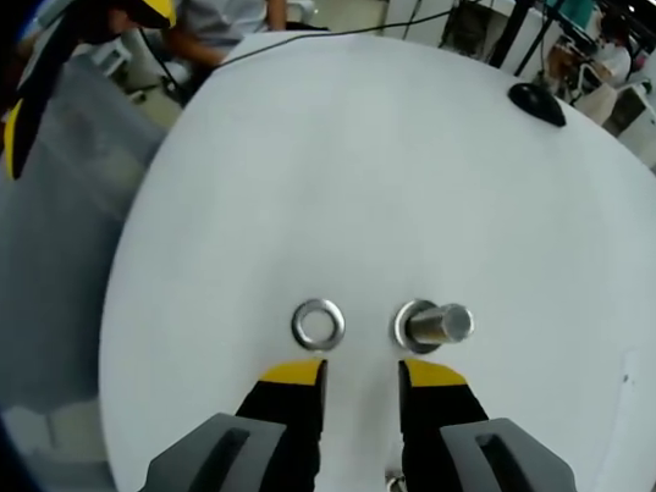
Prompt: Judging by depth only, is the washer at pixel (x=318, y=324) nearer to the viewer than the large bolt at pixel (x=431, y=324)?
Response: no

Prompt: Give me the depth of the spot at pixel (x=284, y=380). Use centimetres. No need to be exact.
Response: That's 8cm.

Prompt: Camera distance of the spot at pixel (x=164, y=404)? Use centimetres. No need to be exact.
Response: Around 15cm.

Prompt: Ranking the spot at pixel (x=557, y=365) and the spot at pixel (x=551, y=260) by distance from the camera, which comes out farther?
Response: The spot at pixel (x=551, y=260).

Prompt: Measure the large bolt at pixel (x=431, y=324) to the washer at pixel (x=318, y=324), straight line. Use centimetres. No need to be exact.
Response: They're about 8cm apart.

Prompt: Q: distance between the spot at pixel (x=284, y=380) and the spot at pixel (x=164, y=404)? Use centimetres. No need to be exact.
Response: That's roughly 15cm.

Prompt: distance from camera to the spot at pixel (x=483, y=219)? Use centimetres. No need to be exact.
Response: It's about 19cm away.

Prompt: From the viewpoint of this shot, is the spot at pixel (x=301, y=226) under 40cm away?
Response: yes

